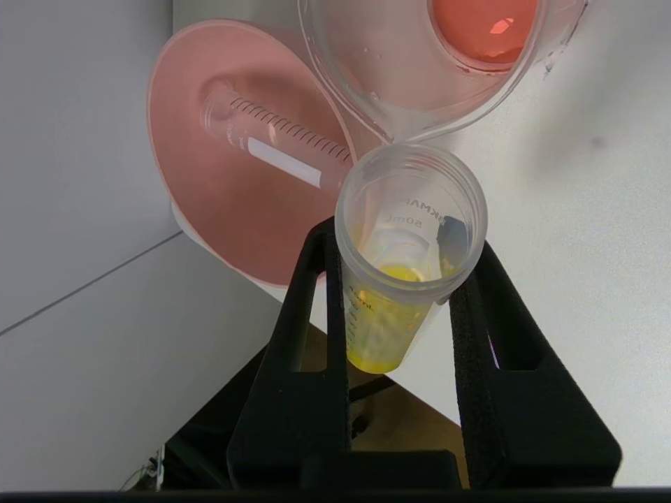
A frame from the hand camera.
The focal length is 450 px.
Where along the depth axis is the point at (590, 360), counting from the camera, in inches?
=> 10.8 in, roughly.
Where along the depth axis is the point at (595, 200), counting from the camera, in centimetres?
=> The point at (595, 200) sits about 22.8 cm away.
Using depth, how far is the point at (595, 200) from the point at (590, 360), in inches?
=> Approximately 4.2 in.
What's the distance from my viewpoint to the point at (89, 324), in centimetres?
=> About 42.2 cm.
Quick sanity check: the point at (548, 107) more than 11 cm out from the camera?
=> Yes.
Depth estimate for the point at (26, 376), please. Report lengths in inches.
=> Estimated at 15.3 in.
